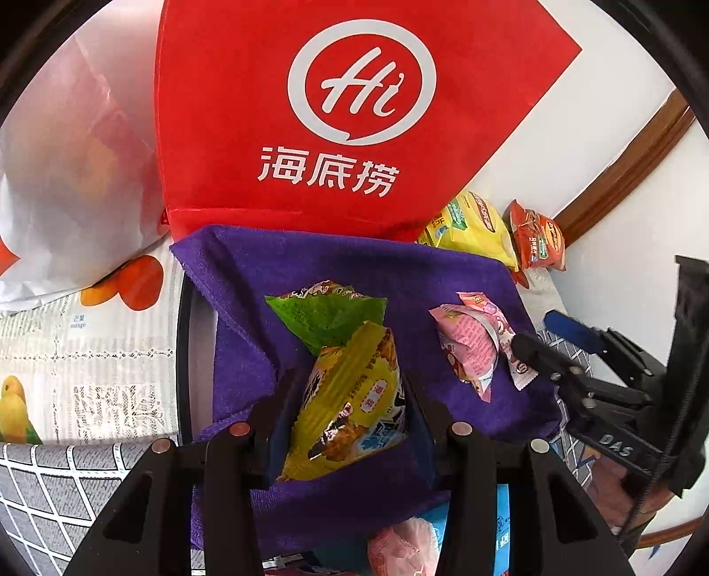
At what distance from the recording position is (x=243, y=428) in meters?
0.07

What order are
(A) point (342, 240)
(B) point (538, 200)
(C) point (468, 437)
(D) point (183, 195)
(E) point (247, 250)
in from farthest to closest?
(B) point (538, 200), (A) point (342, 240), (E) point (247, 250), (D) point (183, 195), (C) point (468, 437)

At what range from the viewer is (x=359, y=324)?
15.6 cm

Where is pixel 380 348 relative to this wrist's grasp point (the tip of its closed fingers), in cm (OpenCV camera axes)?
(1.2, -2.0, -3.2)

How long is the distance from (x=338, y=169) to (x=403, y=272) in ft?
0.40

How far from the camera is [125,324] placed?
5.93 inches

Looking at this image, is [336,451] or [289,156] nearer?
[336,451]

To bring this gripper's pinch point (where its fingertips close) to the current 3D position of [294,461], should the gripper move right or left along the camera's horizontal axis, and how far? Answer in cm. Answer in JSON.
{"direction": "left", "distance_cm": 2.0}

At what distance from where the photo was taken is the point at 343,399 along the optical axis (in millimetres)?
89

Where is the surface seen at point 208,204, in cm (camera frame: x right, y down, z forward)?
(-9.8, -7.2, 16.1)

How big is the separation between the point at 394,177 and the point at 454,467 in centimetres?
17.9

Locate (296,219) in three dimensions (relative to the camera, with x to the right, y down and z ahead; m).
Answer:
(-0.040, -0.067, 0.195)

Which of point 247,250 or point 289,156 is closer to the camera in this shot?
point 289,156

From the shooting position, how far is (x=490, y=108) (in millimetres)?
125

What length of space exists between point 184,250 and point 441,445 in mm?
178

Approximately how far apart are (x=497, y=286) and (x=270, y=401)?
11.50 inches

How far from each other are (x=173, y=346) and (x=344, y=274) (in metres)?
0.15

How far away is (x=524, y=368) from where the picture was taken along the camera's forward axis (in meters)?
0.23

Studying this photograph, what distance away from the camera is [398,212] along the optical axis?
210 mm

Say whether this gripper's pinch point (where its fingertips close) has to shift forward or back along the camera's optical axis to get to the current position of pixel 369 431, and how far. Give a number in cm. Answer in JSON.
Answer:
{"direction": "back", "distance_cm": 4.1}

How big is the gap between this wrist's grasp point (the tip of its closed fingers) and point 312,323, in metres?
0.06

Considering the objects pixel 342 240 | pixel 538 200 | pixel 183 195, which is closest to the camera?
pixel 183 195

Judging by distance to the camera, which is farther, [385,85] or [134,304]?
[134,304]

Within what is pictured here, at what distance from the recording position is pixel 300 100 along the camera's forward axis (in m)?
0.11

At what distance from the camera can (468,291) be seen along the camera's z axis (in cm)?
28.6

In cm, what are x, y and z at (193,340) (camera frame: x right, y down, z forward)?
(-10.1, 2.1, 15.5)

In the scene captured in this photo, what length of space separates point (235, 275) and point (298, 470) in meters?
0.14
